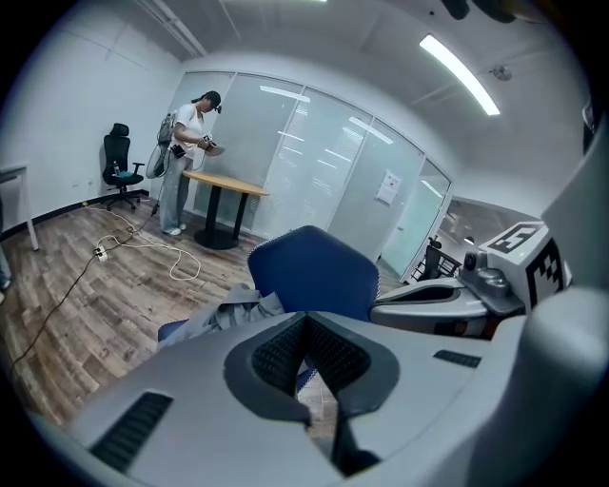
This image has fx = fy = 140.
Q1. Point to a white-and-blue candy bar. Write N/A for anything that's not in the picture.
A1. N/A

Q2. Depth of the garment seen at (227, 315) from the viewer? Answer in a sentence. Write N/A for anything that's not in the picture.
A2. The depth of the garment seen at (227, 315) is 0.40m.

